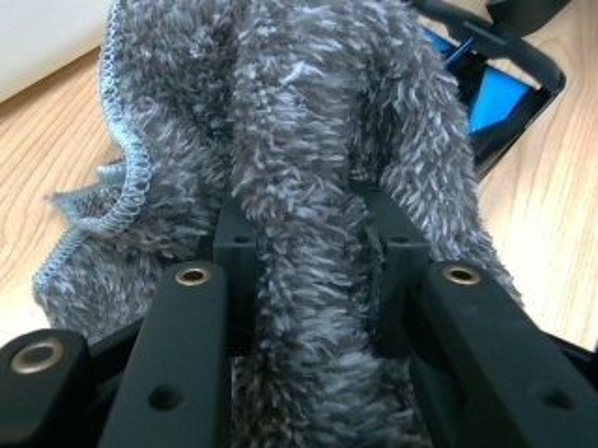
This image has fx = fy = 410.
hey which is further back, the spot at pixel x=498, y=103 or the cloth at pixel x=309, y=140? spot at pixel x=498, y=103
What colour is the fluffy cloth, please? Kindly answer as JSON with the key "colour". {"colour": "grey"}
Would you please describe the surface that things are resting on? Things are resting on a light surface with a wood-grain look.
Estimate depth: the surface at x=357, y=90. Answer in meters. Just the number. 0.095
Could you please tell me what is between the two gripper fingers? A fluffy cloth is between the two gripper fingers.
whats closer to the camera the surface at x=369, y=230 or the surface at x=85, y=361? surface at x=85, y=361
